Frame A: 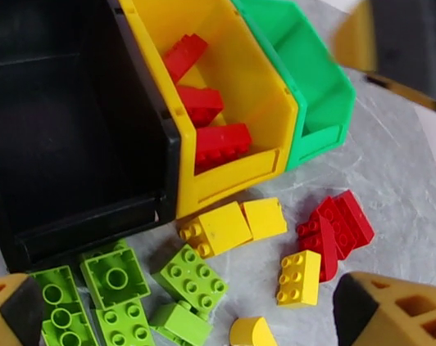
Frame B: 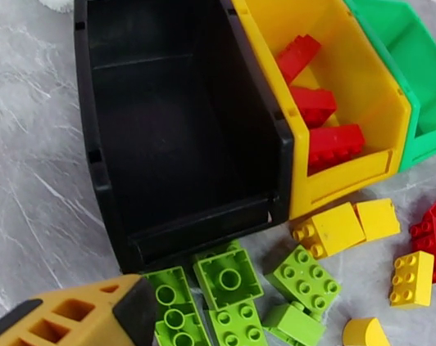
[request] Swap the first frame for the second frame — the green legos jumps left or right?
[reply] Right
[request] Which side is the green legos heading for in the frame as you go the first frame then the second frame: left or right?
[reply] Right
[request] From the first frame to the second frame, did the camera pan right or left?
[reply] Left
